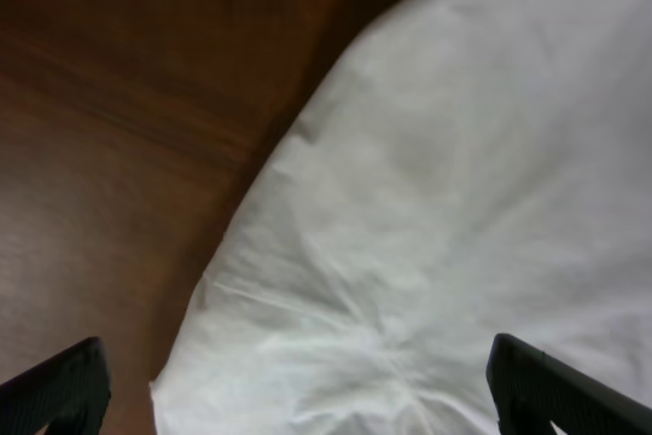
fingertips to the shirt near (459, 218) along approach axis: 10.8 centimetres.
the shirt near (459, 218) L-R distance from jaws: 8.0 centimetres right.
